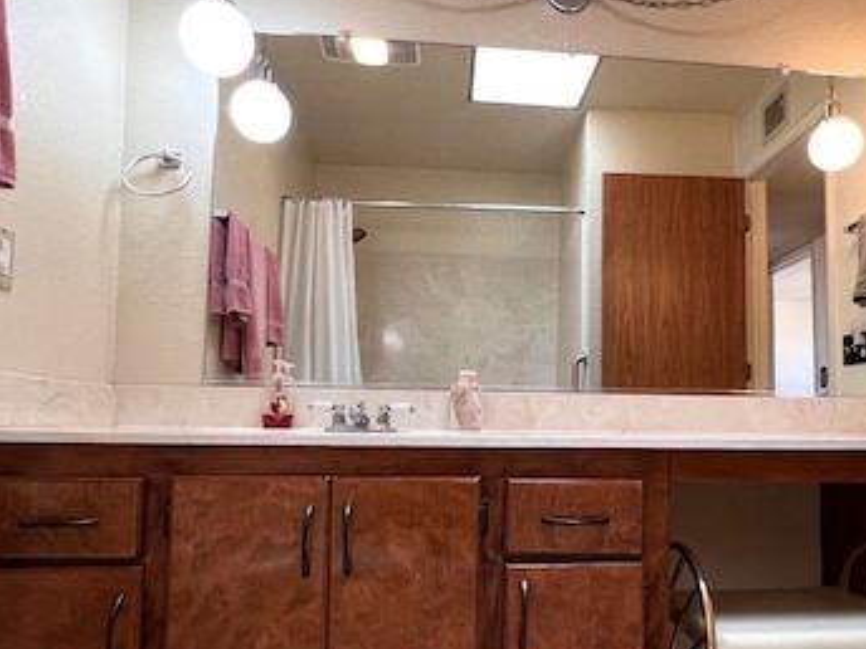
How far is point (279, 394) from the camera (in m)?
1.783
